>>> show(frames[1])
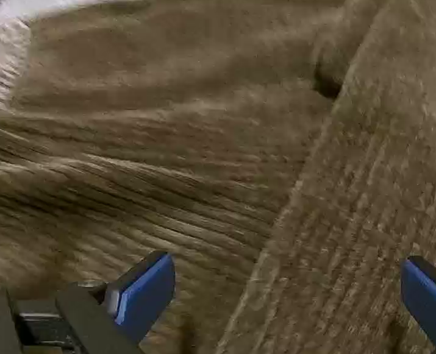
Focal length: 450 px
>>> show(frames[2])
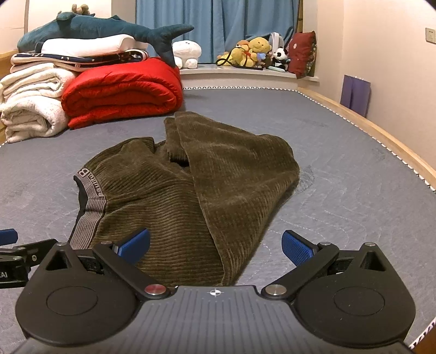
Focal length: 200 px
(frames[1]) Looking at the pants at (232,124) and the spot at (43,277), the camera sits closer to the spot at (43,277).
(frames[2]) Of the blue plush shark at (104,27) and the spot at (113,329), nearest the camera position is the spot at (113,329).
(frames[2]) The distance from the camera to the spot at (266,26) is 161.8 cm.
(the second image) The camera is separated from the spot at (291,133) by 72.5 cm.
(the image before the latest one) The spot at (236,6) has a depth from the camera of 39.9 cm.
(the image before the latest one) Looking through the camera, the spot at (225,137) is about 28.1 cm away.
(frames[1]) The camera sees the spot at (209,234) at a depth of 23.6 cm.
